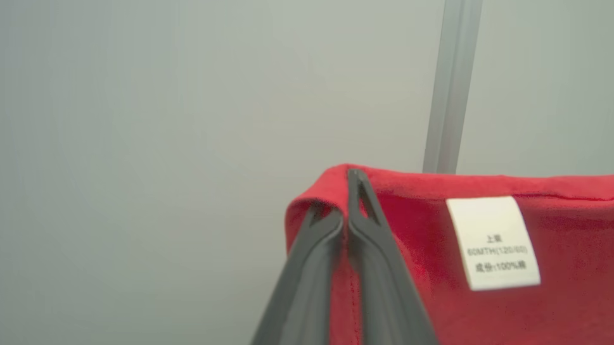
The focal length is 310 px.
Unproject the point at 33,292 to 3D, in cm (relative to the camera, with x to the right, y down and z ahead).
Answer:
(-30.2, 13.4, 35.8)

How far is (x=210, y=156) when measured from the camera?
1.086 feet

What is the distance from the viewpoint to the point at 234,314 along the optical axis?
1.299ft

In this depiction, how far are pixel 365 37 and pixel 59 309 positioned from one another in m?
0.460

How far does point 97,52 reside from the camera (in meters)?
0.310

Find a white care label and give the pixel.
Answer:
[493,242]

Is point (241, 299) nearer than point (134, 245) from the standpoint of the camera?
No

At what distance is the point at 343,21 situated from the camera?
32.9cm

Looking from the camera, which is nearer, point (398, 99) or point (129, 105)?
point (129, 105)

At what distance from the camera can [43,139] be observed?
32.3 cm

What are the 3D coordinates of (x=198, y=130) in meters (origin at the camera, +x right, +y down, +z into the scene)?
(-0.110, -0.043, 0.326)

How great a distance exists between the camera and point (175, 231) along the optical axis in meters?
0.341

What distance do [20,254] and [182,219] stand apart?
0.595 ft

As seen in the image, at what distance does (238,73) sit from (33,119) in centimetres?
20.6

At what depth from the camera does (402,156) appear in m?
0.410

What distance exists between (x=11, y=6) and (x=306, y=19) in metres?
0.274

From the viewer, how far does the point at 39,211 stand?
0.334 meters
